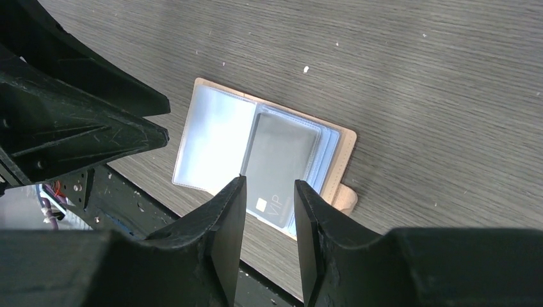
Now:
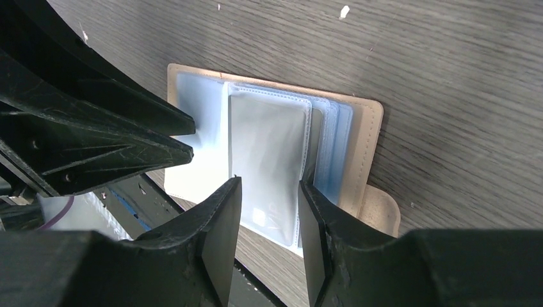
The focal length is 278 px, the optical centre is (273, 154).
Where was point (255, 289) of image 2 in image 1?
[247, 275]
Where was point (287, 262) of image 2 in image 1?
[273, 243]
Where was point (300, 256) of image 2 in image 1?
[283, 233]
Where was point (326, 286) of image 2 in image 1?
on the gripper
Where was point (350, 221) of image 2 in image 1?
on the gripper
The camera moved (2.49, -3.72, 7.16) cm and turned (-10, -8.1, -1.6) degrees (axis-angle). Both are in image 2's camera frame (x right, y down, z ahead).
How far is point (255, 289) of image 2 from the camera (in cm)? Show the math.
Match in image 1: (247, 275)
Lens distortion: small
Without the rotation = (247, 275) rotated by (10, 8.1, 1.6) degrees = (284, 220)
Disparity in y = 220 - 289 = -69 px
Pixels from centre = 220 - 154 = 66 px
Depth = (focal length · move down - pixels from centre · move ahead) / disparity = (278 · (-3.72) - 66 · 7.16) / (-69) = (-1034.16 - 472.56) / (-69) = -1506.72 / (-69) = 21.8 cm
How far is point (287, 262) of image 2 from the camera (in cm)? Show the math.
Match in image 1: (273, 243)
Lens distortion: small
Without the rotation = (273, 243) rotated by (10, 8.1, 1.6) degrees = (310, 193)
Disparity in y = 193 - 262 = -69 px
Pixels from centre = 193 - 154 = 39 px
Depth = (focal length · move down - pixels from centre · move ahead) / disparity = (278 · (-3.72) - 39 · 7.16) / (-69) = (-1034.16 - 279.24) / (-69) = -1313.4 / (-69) = 19.0 cm
